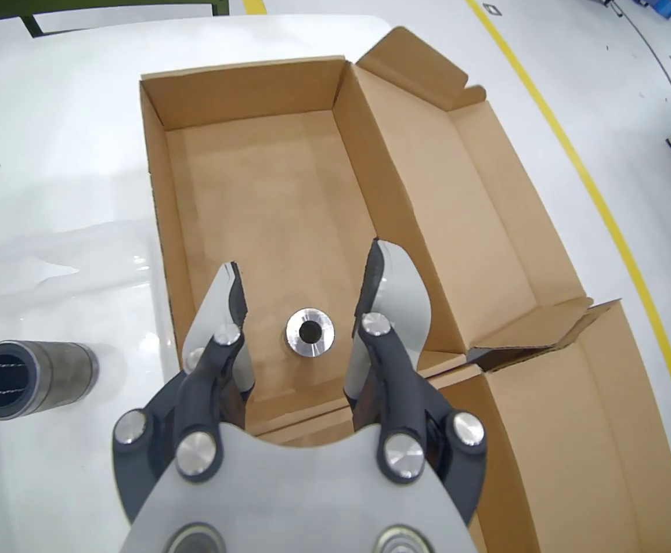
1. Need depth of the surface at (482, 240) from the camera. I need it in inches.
12.2
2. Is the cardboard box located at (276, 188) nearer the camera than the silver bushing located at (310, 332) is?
No.
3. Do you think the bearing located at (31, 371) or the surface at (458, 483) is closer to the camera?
surface at (458, 483)
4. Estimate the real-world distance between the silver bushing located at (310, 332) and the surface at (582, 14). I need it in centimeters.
303.0
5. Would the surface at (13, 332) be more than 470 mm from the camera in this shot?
No.
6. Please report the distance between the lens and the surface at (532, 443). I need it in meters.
0.226
